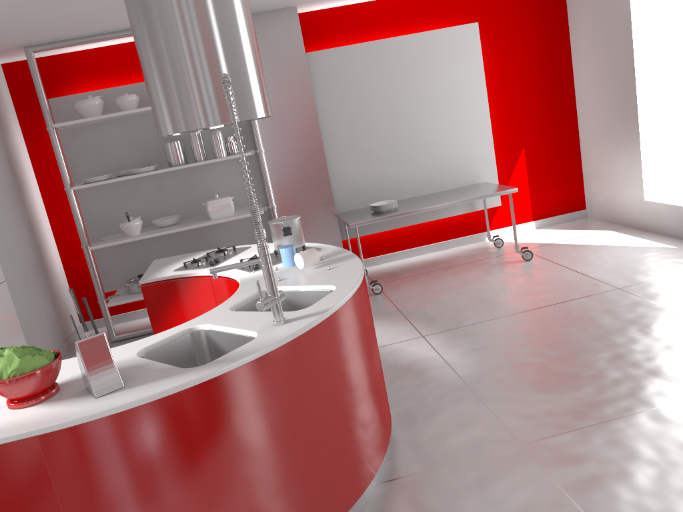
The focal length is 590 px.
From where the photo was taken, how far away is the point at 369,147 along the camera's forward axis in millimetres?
5725

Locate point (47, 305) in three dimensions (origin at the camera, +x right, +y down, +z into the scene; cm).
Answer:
(-257, 43, 515)

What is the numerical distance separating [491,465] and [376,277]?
3.34m

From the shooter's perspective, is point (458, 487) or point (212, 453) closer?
point (212, 453)

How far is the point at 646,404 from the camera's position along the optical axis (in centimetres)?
281

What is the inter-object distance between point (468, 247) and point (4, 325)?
4.31m

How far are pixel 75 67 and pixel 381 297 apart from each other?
351 centimetres

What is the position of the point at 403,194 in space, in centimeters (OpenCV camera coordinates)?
(62, -61, 587)

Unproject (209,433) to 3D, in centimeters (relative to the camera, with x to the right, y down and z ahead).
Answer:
(-42, 56, 188)

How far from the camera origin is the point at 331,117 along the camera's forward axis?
5608 mm

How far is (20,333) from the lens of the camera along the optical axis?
178 inches

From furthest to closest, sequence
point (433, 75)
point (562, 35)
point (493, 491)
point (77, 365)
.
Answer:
point (562, 35) > point (433, 75) > point (493, 491) > point (77, 365)

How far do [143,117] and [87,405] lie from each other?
13.3ft

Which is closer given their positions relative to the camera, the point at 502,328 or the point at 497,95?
the point at 502,328

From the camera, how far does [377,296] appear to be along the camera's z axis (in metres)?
5.22

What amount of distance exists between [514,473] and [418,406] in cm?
78

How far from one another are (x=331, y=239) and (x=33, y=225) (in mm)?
2694

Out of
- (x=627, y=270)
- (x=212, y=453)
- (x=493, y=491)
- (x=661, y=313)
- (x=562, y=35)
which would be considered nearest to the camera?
(x=212, y=453)

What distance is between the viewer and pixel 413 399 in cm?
329

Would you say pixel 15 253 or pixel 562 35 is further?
pixel 562 35

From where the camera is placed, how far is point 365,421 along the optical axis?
2457 mm

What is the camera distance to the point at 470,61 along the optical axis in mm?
5723

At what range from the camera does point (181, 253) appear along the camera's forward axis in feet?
18.5
